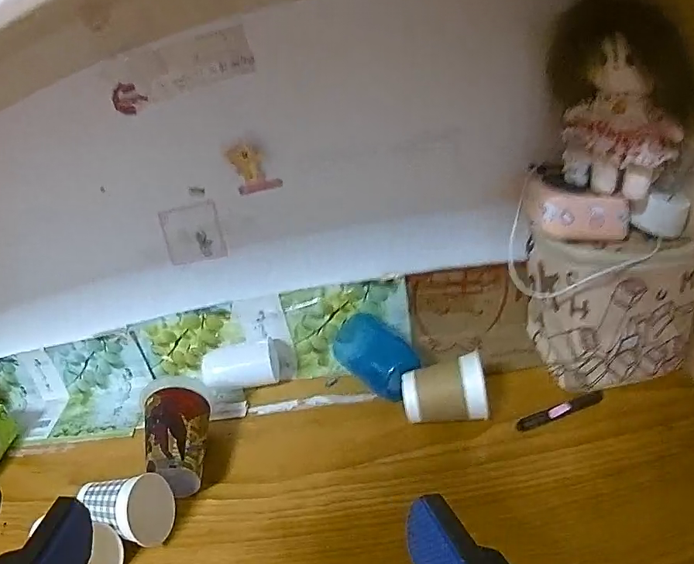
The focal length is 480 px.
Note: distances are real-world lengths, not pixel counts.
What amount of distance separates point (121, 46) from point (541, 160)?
1.574ft

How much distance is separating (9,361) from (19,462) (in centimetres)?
17.6

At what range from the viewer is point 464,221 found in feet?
1.82

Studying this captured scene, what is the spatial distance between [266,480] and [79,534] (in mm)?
381

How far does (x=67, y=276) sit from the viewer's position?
0.55 metres

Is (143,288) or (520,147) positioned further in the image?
(143,288)

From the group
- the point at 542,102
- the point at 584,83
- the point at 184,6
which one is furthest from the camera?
the point at 542,102

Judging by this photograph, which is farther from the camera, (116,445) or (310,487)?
(116,445)

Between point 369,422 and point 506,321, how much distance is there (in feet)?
0.80

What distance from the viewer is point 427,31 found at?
0.46 m

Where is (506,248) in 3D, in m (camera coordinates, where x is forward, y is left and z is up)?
(0.570, -0.198, 0.047)

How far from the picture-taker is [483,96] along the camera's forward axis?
49.1cm

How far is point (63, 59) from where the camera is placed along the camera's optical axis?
40.5cm

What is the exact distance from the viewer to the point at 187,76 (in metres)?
0.46

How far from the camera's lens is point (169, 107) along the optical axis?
477 mm

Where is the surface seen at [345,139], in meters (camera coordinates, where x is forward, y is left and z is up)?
(0.508, -0.002, 0.155)

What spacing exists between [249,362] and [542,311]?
13.99 inches

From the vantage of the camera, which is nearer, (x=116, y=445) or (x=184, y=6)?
(x=184, y=6)

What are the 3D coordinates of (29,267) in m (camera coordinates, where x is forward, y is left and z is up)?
(0.541, 0.420, 0.036)

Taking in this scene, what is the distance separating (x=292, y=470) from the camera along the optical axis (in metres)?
0.45

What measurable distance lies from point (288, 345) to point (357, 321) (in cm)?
9.9

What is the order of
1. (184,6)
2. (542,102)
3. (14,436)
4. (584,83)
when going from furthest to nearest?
(14,436), (542,102), (584,83), (184,6)

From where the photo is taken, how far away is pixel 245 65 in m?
0.47
